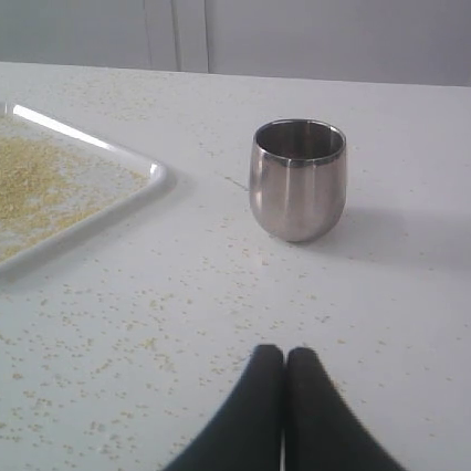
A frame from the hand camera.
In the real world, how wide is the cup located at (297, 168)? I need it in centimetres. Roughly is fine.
8 centimetres
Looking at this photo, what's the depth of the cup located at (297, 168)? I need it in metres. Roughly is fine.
0.40 metres
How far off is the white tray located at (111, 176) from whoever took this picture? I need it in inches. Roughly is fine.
21 inches
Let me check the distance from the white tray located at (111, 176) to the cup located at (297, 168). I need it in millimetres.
219 millimetres
